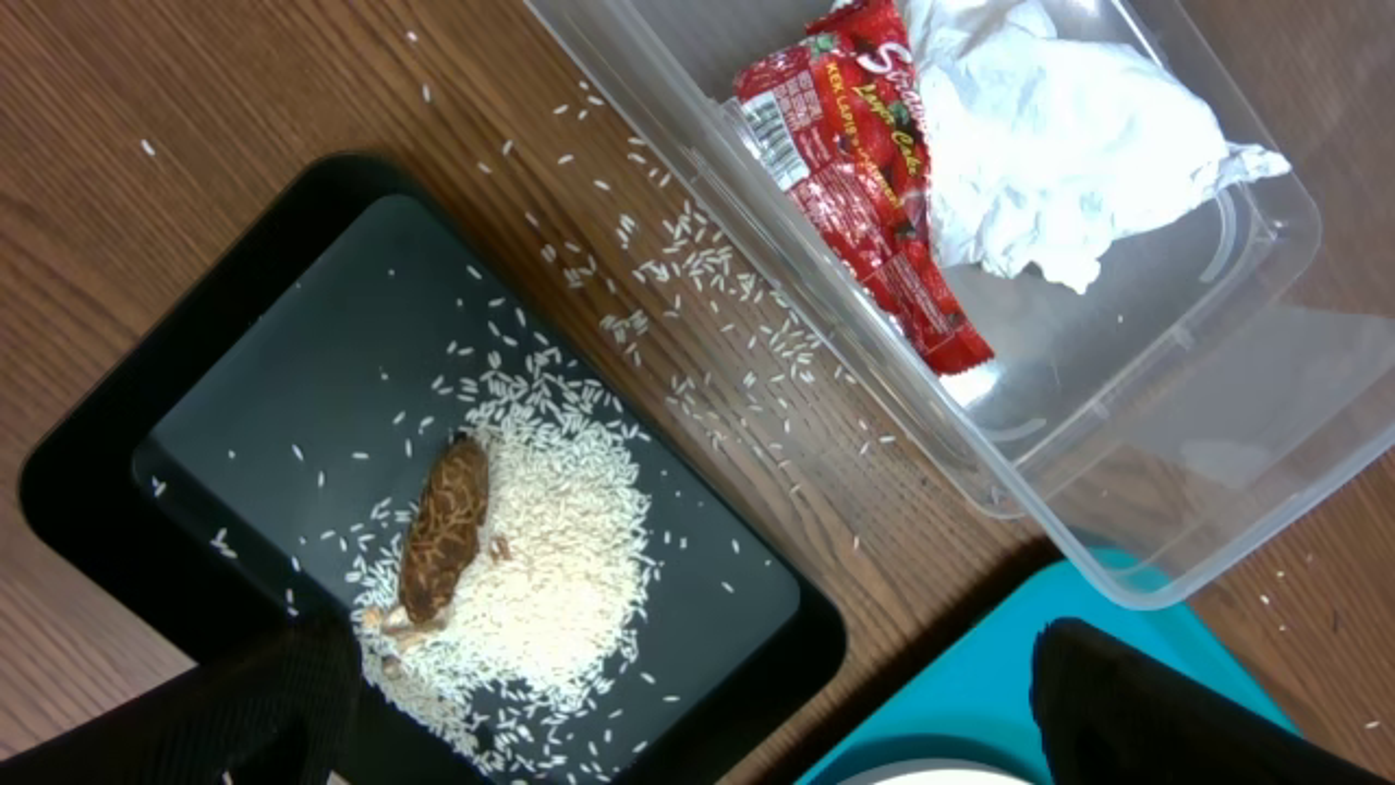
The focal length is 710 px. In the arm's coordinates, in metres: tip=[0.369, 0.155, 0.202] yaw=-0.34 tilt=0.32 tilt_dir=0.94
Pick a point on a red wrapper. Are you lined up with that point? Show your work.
Red wrapper: pixel (831, 101)
Where the gripper would land: (653, 402)
Gap right in the picture ≈ 0.060 m
Gap up in the picture ≈ 0.112 m
Picture right, in the arm's axes = (cos(yaw), sin(yaw)) = (cos(-0.34), sin(-0.34)) = (0.943, -0.333)
Picture up, in the arm's axes = (-sin(yaw), cos(yaw)) = (0.333, 0.943)
Move = gap right × picture right + gap up × picture up = 0.060 × (0.943, -0.333) + 0.112 × (0.333, 0.943) = (0.094, 0.086) m
Target = tip + move = (0.369, 0.155) + (0.094, 0.086) = (0.463, 0.241) m
Distance to move = √(0.094² + 0.086²) = 0.127 m
Lined up (within 0.02 m)? 0.127 ≥ 0.02, so no
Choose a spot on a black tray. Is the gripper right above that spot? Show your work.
Black tray: pixel (293, 352)
Where the gripper would land: (653, 402)
Gap right in the picture ≈ -0.145 m
Gap up in the picture ≈ 0.022 m
Picture right, in the arm's axes = (cos(yaw), sin(yaw)) = (cos(-0.34), sin(-0.34)) = (0.943, -0.333)
Picture up, in the arm's axes = (-sin(yaw), cos(yaw)) = (0.333, 0.943)
Move = gap right × picture right + gap up × picture up = -0.145 × (0.943, -0.333) + 0.022 × (0.333, 0.943) = (-0.129, 0.069) m
Target = tip + move = (0.369, 0.155) + (-0.129, 0.069) = (0.240, 0.224) m
Distance to move = √((-0.129)² + 0.069²) = 0.146 m
Lined up (within 0.02 m)? 0.146 ≥ 0.02, so no
